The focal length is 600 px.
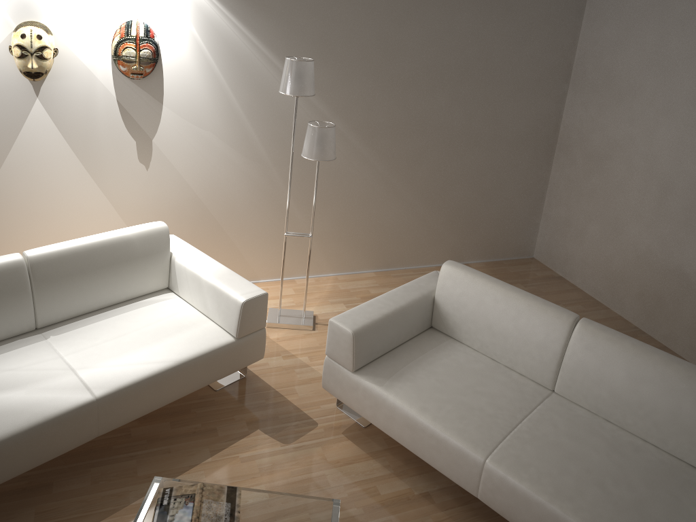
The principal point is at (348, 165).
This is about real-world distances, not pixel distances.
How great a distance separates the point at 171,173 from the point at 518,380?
2.37 m

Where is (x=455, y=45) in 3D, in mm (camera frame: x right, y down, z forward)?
(775, -862, 4280)

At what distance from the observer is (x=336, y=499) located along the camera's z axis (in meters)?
2.20

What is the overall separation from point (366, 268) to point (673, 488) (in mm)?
2612

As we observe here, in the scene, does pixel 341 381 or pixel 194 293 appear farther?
pixel 194 293

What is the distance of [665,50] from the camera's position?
3.97 metres

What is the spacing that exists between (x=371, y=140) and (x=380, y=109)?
229 millimetres

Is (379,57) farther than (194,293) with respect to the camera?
Yes

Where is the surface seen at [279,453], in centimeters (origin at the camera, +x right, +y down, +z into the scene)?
(-31, 132, 272)

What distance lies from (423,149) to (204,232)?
5.54 ft

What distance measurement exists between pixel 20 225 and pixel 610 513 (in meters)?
3.33

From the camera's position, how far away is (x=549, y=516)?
6.99 feet

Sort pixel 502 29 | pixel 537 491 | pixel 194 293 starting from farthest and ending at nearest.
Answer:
1. pixel 502 29
2. pixel 194 293
3. pixel 537 491

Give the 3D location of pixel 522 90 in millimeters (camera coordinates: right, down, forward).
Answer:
(1353, -587, 4618)

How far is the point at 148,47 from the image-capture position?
3.45 metres

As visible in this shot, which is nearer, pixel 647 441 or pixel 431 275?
pixel 647 441

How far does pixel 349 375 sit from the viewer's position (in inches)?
108

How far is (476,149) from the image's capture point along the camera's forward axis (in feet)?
15.2

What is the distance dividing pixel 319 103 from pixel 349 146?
0.39 meters

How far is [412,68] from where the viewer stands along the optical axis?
4.21 meters

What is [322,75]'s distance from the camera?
3.97 meters

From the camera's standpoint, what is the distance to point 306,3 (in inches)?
149

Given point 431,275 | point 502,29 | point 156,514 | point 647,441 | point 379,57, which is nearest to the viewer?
point 156,514
